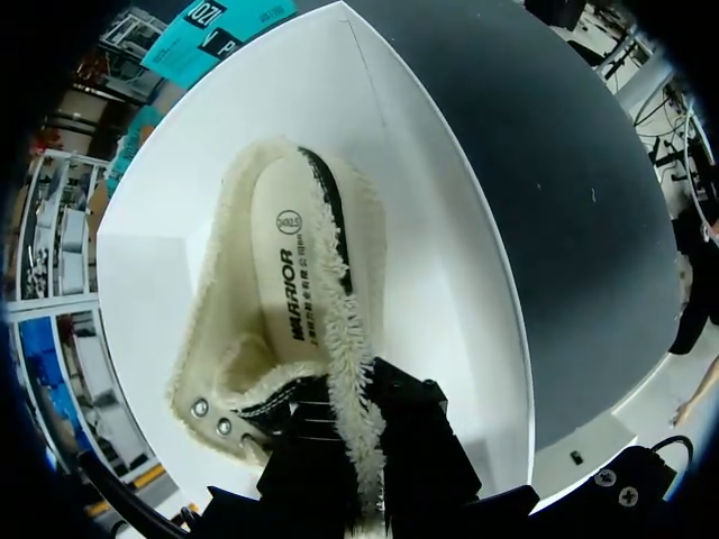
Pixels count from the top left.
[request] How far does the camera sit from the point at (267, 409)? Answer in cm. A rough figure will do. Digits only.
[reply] 8
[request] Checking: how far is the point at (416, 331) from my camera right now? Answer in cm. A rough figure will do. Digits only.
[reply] 19
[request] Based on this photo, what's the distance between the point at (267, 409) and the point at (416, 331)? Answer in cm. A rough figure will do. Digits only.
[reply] 14
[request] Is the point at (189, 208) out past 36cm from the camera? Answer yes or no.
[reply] No.
